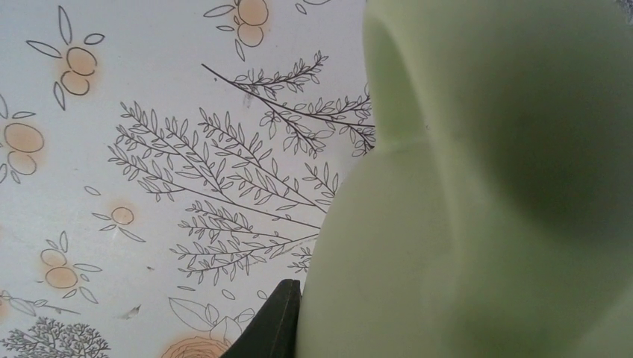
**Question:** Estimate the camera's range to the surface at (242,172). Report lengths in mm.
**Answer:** 128 mm

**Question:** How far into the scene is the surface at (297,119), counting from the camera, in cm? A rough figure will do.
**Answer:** 12 cm

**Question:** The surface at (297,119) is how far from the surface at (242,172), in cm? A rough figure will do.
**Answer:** 3 cm

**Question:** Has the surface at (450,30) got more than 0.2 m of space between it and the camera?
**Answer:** no

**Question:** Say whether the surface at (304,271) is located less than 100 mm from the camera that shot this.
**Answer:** no

